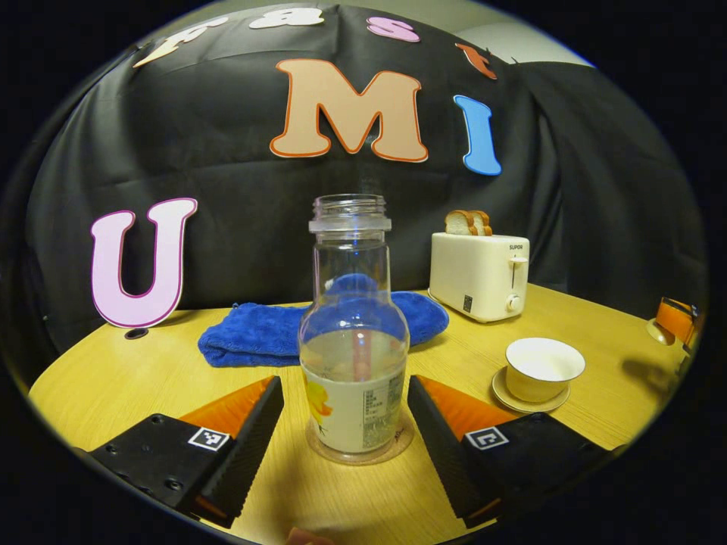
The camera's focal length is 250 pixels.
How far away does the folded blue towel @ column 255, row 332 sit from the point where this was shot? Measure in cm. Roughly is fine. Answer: 27 cm
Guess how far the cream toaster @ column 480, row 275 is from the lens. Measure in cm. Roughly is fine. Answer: 35 cm
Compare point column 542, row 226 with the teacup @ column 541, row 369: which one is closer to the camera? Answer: the teacup @ column 541, row 369
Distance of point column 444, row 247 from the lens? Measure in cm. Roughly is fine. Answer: 45 cm
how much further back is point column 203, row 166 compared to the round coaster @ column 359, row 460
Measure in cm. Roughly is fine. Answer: 23 cm
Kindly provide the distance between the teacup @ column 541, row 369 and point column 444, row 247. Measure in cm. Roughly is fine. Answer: 33 cm
